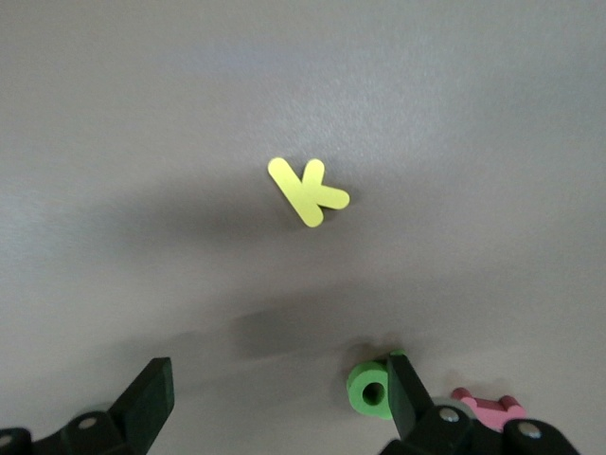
Q1. Looking at this photo, what's the depth of the pink letter at pixel column 487, row 408? Tell me briefly.
A1. 6.7 inches.

Q2. wrist cam says up or down from the gripper's centerline for the pink letter at pixel column 487, row 408? Tell me briefly.
A2. Down in the wrist-cam view.

Q3. Is the pink letter at pixel column 487, row 408 left or right of the robot hand? Tell me briefly.
A3. Right.

